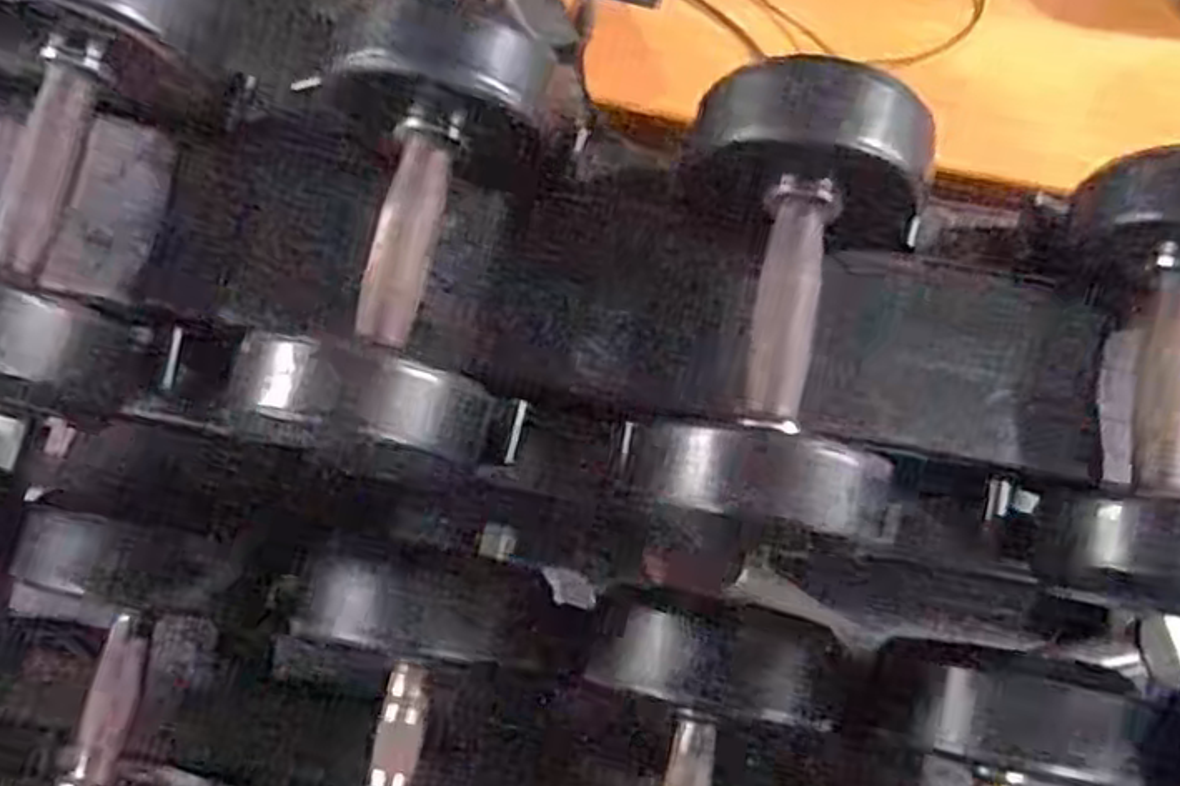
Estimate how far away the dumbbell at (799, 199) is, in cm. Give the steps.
Opposite edges: (806, 55), (738, 550)
Real size ≈ 26.7 cm
Size in pixels = sqrt((806 - 738)^2 + (550 - 55)^2) = 500 px
Focal length ≈ 1060 px
Distance from the camera = focal length * real size / size in pixels = 1060 * 26.7 / 500 = 56.6 cm
